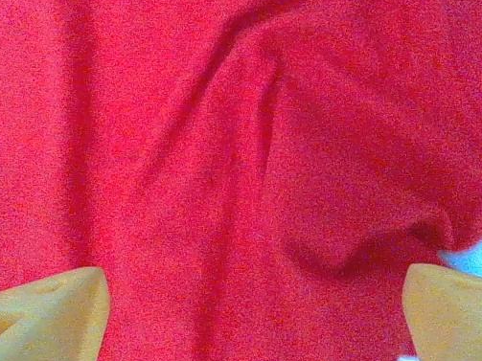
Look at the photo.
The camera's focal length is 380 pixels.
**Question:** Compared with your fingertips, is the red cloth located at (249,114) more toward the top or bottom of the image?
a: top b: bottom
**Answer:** a

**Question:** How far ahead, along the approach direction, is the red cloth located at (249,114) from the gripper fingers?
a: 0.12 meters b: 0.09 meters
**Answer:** a

